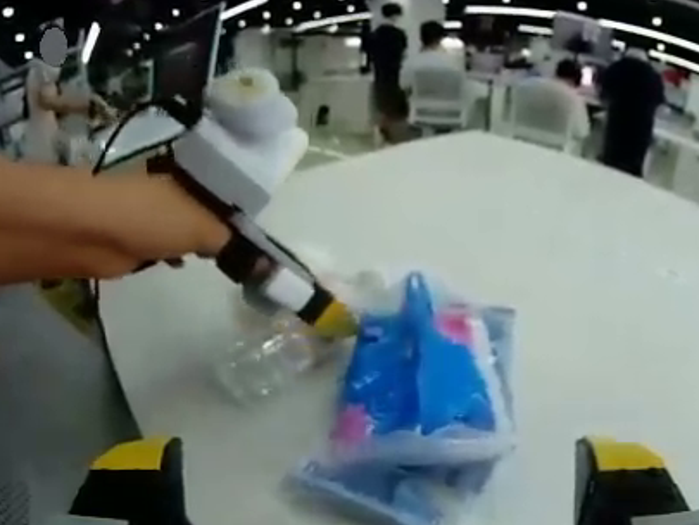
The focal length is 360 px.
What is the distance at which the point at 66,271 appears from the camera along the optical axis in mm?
166

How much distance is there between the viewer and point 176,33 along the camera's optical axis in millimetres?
703

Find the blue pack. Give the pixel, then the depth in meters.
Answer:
(420,385), 0.195 meters

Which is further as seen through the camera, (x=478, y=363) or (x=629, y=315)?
(x=629, y=315)

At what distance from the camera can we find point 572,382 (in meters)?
0.257

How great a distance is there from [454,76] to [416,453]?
117.15 inches

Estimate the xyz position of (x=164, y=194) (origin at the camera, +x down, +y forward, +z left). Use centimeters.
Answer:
(-3.9, 18.4, 10.3)

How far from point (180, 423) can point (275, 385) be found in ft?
0.281

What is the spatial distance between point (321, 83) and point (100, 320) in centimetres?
500.3

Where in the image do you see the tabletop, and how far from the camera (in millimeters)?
(679,325), 295 millimeters

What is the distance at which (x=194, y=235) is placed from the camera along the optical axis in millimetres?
194

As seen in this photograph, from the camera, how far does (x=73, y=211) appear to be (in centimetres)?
15.0

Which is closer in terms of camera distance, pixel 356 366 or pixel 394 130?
pixel 356 366

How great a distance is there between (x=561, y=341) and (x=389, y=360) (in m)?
0.183

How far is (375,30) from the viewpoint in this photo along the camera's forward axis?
3125 millimetres

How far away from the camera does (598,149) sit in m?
2.185

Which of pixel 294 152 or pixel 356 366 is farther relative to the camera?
pixel 356 366

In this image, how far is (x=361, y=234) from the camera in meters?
0.502

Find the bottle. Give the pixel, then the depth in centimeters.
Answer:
(258, 368), 29.7 centimeters

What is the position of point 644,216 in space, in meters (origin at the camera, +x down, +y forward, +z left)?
(-0.104, 0.559, -0.591)
